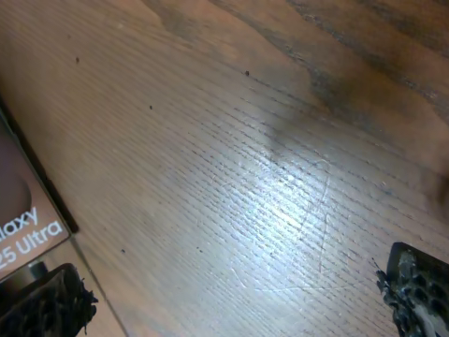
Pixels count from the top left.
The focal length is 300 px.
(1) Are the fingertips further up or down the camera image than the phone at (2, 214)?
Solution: The fingertips are further down in the camera image.
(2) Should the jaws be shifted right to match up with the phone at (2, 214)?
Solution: No.
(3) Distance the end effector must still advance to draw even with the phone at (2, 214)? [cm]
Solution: 13.2cm ahead.
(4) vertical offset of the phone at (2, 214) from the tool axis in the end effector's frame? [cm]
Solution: Go 6.5cm down.
